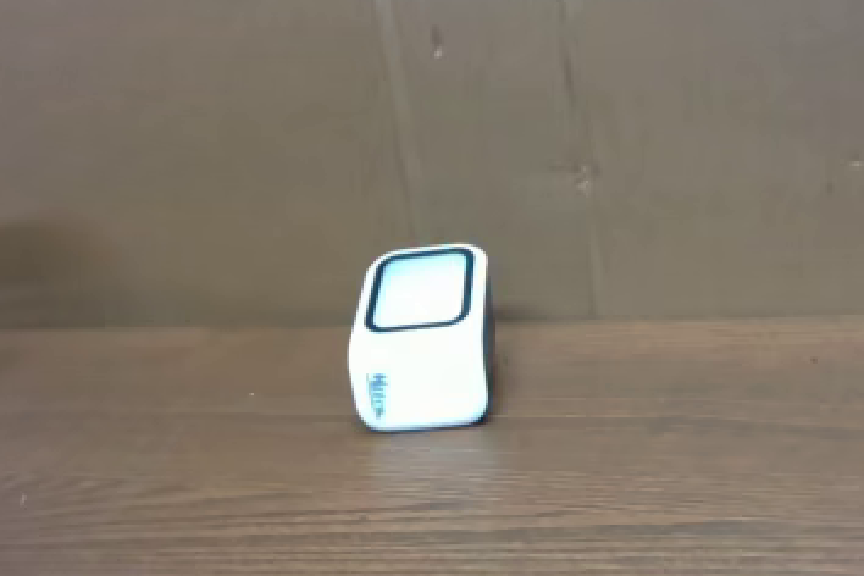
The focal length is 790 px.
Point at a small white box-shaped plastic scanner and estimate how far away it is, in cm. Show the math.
Pixel: (423, 313)
Opposite edges: (352, 338), (491, 338)
Size in pixels = 491 - 352 = 139 px
Physical size ≈ 9.2 cm
Depth = focal length × physical size / size in pixels = 790 × 9.2 / 139 = 52.3 cm
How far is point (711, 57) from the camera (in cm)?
54.1
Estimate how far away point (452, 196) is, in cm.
64.8
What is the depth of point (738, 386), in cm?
51.7
